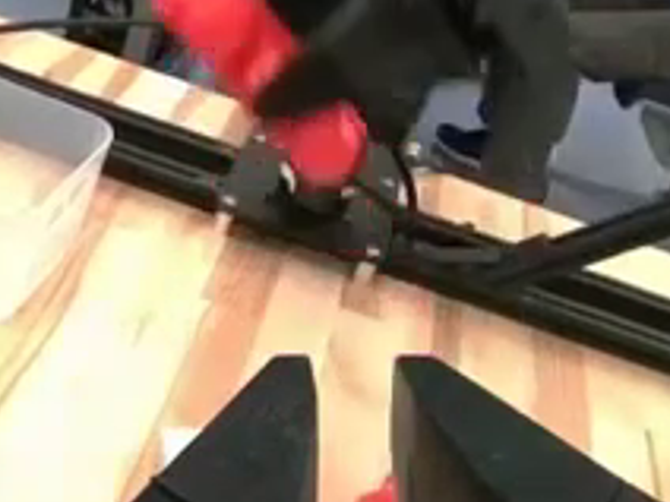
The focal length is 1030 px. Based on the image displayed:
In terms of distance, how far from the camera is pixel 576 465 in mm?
80

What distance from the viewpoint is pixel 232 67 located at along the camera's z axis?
0.370 meters

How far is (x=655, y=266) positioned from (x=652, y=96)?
4.094 ft

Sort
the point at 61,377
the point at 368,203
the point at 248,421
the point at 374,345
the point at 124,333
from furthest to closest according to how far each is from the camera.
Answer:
the point at 368,203 > the point at 374,345 > the point at 124,333 > the point at 61,377 > the point at 248,421

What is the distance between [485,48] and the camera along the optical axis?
0.352 m

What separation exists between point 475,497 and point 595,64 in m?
2.042

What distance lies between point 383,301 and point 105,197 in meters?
0.210

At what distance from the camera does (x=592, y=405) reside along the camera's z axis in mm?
698

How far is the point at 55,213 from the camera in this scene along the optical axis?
577 mm

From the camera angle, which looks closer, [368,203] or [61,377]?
[61,377]

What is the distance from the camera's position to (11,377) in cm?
54.9

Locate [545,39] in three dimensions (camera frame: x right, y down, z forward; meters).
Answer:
(0.067, -0.068, 0.331)

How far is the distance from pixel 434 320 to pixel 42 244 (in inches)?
11.05

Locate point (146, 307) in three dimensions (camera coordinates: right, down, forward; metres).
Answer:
(-0.118, 0.035, 0.634)

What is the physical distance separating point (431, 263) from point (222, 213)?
0.505 ft

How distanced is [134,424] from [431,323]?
0.811 feet

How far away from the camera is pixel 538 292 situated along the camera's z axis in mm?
758

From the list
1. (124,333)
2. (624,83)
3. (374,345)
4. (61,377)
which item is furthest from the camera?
(624,83)

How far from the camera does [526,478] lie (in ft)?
0.250

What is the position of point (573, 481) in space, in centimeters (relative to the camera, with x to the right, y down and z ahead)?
(1.7, 1.7, 7.6)

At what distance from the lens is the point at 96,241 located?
0.673 meters

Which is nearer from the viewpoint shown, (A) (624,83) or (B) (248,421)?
(B) (248,421)
